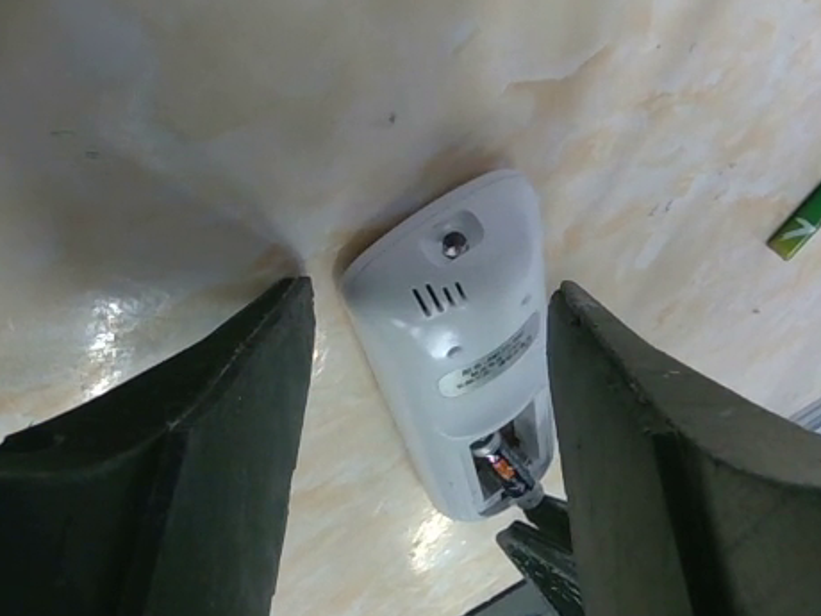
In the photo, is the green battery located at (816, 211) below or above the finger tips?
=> Above.
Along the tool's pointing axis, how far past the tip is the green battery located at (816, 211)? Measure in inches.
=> Approximately 4.3 in.
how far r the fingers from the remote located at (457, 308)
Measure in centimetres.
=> Approximately 0.9 cm.
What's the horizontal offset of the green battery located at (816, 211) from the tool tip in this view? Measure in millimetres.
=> Right by 155 mm.
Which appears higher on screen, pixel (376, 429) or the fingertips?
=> The fingertips.
